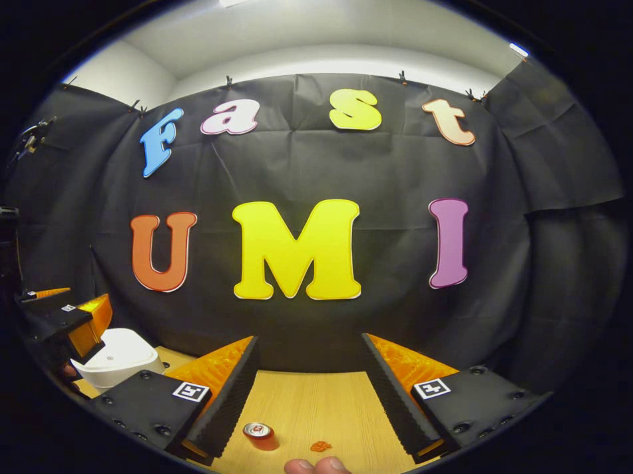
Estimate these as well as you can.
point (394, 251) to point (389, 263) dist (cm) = 3.9
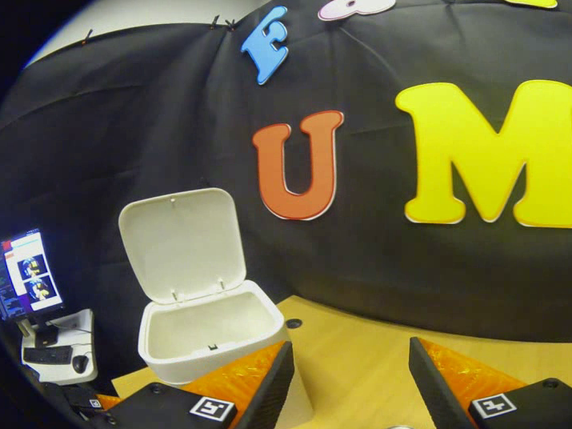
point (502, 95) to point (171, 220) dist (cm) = 58.6
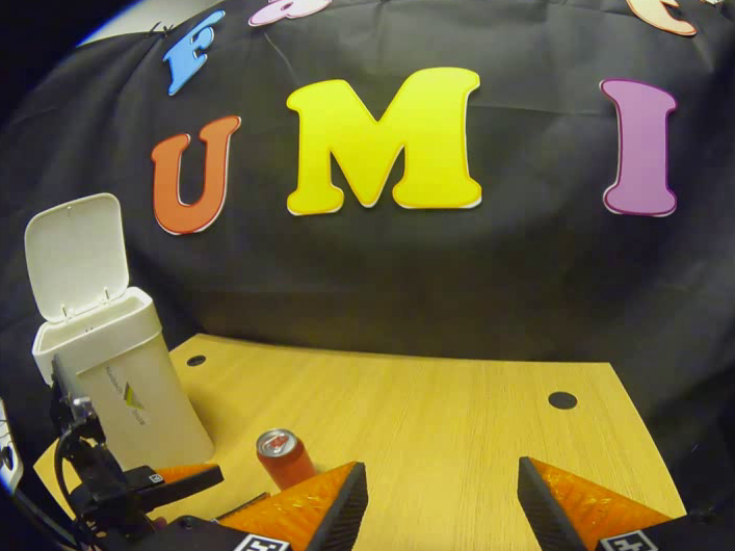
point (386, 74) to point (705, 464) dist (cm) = 143.8
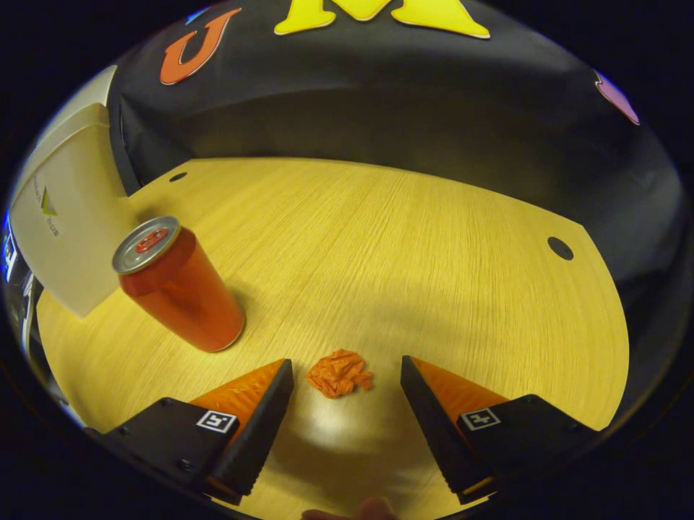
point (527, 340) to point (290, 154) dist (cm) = 52.8
